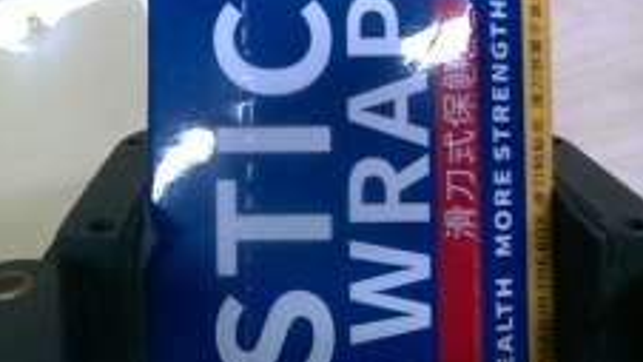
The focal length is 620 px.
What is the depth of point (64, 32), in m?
0.348
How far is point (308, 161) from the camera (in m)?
0.080
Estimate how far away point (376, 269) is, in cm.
7.9
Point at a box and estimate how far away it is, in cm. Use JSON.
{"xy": [342, 143], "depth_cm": 8.0}
